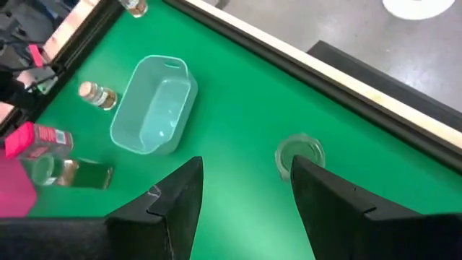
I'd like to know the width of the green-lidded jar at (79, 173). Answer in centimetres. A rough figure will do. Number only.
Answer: 4
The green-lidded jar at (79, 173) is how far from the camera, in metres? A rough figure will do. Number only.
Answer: 0.36
